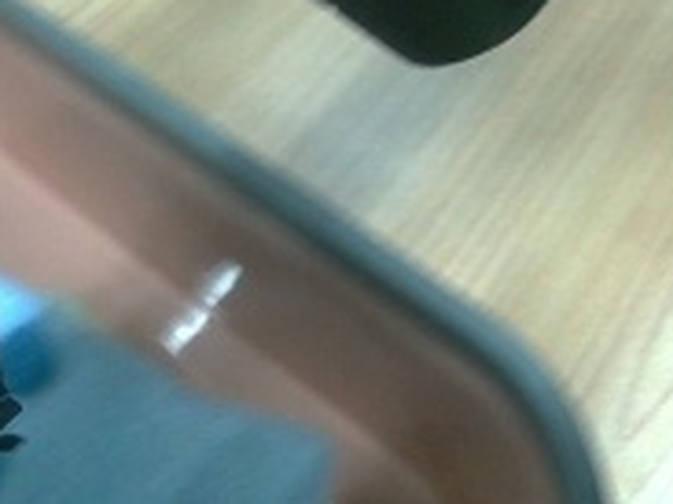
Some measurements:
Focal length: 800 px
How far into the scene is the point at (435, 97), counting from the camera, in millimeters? 248 mm
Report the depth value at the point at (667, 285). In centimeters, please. 22 cm
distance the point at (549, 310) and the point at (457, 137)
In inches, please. 2 in
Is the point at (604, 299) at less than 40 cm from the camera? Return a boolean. true
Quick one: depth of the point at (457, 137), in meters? 0.24 m
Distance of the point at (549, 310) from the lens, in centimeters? 22 cm
